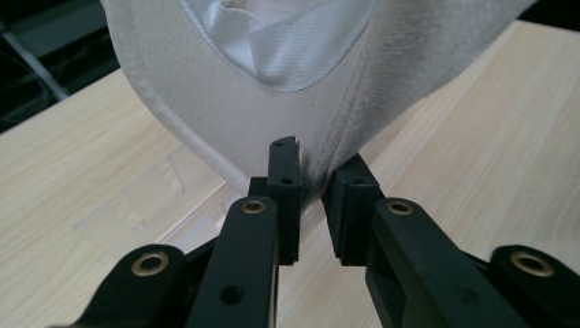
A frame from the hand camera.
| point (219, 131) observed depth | 17 cm |
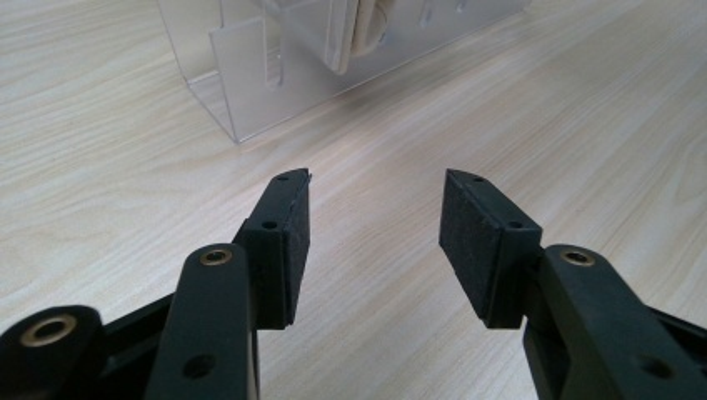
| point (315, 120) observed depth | 22 cm |
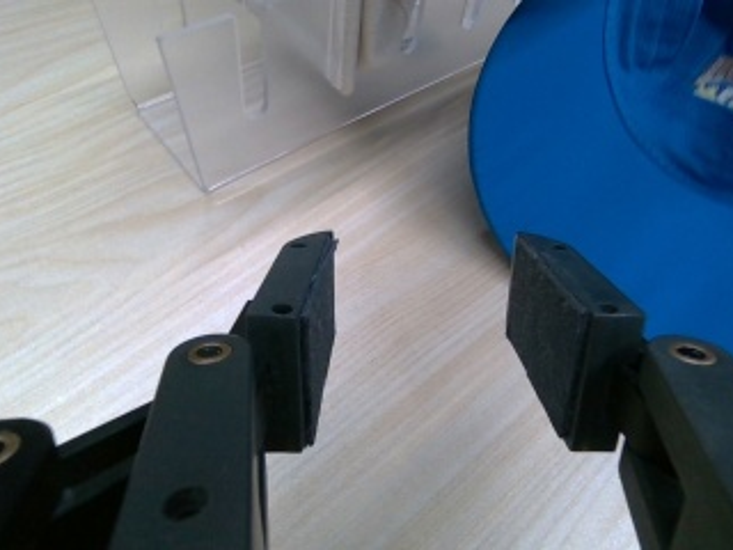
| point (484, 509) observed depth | 14 cm |
